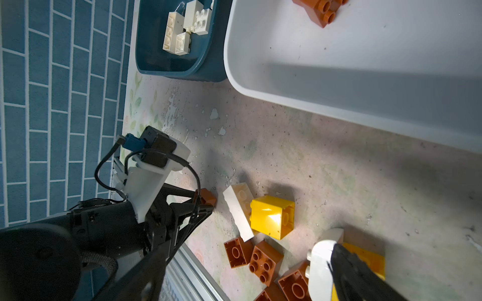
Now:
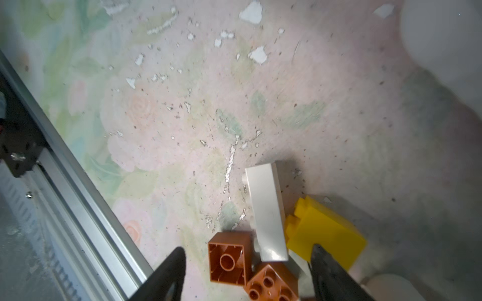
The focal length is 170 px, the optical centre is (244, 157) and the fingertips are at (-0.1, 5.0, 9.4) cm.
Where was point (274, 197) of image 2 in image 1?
[239, 207]
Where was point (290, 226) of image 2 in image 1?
[250, 216]
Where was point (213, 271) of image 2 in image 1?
[231, 261]
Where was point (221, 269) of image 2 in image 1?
[234, 257]
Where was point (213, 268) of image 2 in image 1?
[230, 259]
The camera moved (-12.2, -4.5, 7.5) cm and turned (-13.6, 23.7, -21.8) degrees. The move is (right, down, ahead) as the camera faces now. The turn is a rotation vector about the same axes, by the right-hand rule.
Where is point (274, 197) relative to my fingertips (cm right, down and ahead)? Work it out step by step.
In image 1: (239, 207)
Lens distortion: small
With the camera's turn undone = (239, 207) rotated by (13.6, -23.7, 21.8) degrees = (154, 149)
Disparity in x = 154 - 274 = -120 px
Pixels from centre = 154 - 244 = -90 px
Depth = (focal length · move right - pixels from centre · move ahead) / disparity = (170 · (-12.2) - (-90) · 7.5) / (-120) = (-2074 - (-675)) / (-120) = -1399 / (-120) = 11.7 cm
Right of the camera ≈ 2.0 cm
Down from the camera ≈ 2.6 cm
From the fingertips = (right, down, depth) - fingertips = (2.0, 2.6, 11.7) - (-0.1, 5.0, 9.4) = (2.1, -2.4, 2.3) cm
Between the fingers? no
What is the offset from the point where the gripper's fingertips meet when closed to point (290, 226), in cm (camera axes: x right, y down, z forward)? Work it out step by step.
In image 1: (250, 216)
Lens distortion: small
With the camera's turn undone = (250, 216) rotated by (13.6, -23.7, 21.8) degrees = (163, 161)
Disparity in x = 163 - 290 = -127 px
Pixels from centre = 163 - 244 = -81 px
Depth = (focal length · move right - pixels from centre · move ahead) / disparity = (170 · (-12.2) - (-81) · 7.5) / (-127) = (-2074 - (-607.5)) / (-127) = -1466.5 / (-127) = 11.5 cm
Right of the camera ≈ 3.1 cm
Down from the camera ≈ 4.4 cm
From the fingertips = (right, down, depth) - fingertips = (3.1, 4.4, 11.5) - (-0.1, 5.0, 9.4) = (3.2, -0.6, 2.1) cm
Between the fingers? no
